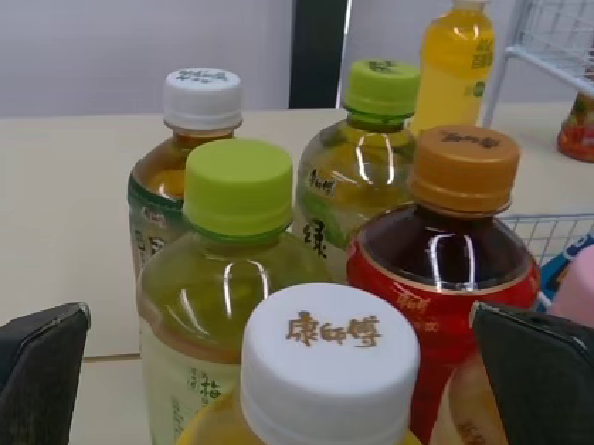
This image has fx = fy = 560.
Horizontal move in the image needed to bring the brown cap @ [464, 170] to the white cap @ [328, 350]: left.
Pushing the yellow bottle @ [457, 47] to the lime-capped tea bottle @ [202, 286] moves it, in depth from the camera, closer
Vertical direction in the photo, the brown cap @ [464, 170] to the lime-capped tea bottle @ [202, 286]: down.
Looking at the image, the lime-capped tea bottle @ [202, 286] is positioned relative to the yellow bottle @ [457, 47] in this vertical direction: down.
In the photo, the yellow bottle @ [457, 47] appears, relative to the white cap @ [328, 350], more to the right.
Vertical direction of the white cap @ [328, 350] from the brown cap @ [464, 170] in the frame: down
